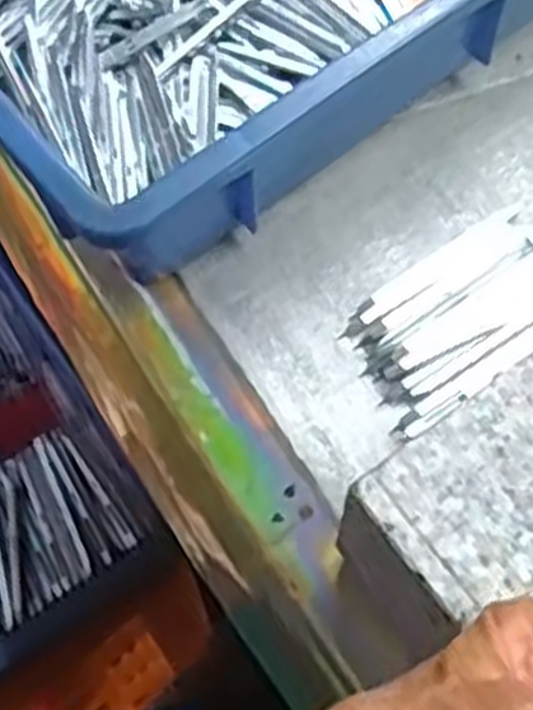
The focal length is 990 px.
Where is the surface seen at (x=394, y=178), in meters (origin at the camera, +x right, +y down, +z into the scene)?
(0.060, -0.083, 0.460)

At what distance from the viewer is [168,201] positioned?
1.194 feet

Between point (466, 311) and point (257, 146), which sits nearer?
point (257, 146)

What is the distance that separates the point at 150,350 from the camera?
0.445m

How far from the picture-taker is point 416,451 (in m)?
0.319

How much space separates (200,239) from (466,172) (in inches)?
5.21

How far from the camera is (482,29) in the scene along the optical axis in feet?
1.435

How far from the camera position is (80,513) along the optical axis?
625 mm

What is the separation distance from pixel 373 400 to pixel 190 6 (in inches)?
8.36

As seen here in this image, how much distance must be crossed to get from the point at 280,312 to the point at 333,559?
104 mm

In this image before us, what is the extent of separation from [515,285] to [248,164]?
131mm

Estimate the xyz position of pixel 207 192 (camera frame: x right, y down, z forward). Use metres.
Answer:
(-0.023, -0.062, 0.378)

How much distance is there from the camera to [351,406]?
0.410 metres

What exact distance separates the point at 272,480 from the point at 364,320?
0.078 metres

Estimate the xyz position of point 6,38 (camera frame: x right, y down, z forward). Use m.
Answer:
(-0.122, -0.148, 0.454)

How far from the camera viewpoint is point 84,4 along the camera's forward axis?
1.535 feet

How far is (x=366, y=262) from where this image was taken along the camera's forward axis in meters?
0.439

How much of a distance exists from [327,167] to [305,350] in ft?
0.310

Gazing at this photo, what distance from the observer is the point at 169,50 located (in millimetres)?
464
